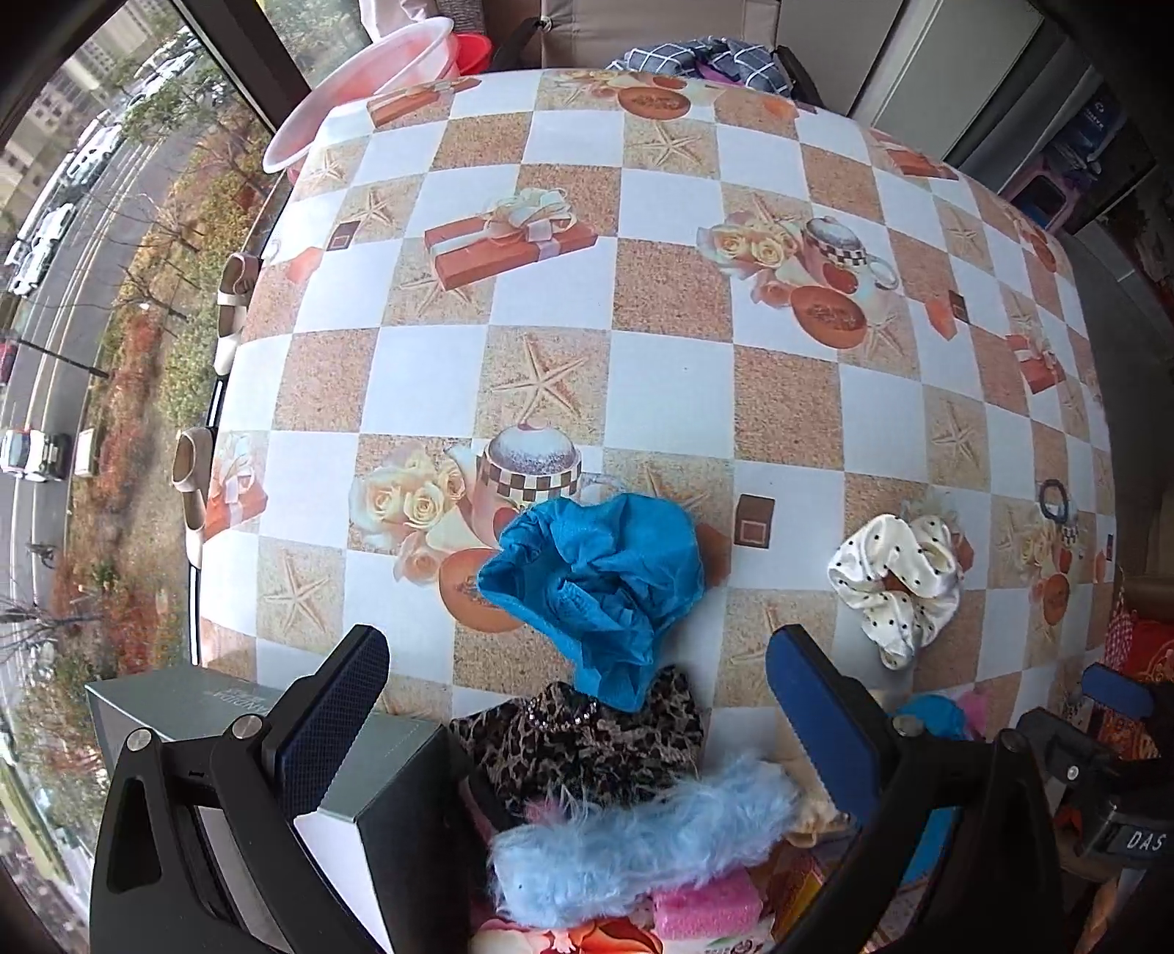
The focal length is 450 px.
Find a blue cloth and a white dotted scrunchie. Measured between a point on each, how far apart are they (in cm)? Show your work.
Blue cloth: pixel (601, 577), depth: about 17.3 cm
White dotted scrunchie: pixel (915, 551), depth: about 16.4 cm
Difference across the image: about 14.7 cm
Depth difference = 17.3 - 16.4 = 0.9 cm
Distance = sqrt(difference across the image^2 + depth difference^2) = sqrt(14.7^2 + 0.9^2) = 14.7 cm
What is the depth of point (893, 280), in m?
0.220
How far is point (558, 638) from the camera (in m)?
0.167
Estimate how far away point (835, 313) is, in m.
0.220
